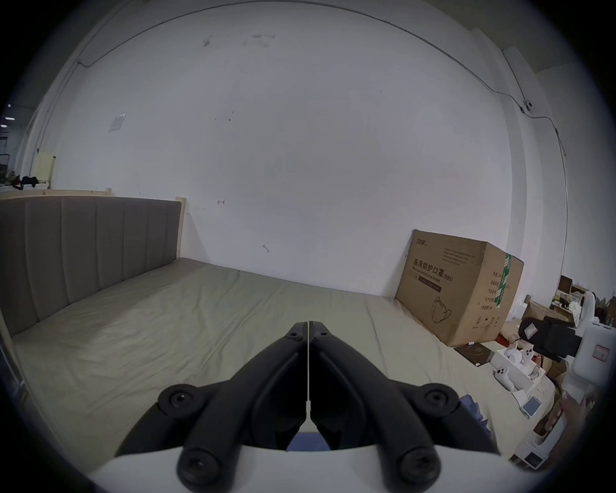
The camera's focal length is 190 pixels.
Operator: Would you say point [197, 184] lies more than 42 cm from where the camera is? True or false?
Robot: true
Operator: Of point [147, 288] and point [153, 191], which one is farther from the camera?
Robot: Point [153, 191], by depth.
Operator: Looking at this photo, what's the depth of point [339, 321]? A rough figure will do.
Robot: About 73 cm from the camera.
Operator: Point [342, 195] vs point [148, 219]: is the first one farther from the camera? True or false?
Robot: true
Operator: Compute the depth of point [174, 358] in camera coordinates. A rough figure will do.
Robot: The camera is 32 cm from point [174, 358].
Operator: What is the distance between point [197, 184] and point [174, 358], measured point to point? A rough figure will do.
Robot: I get 102 cm.
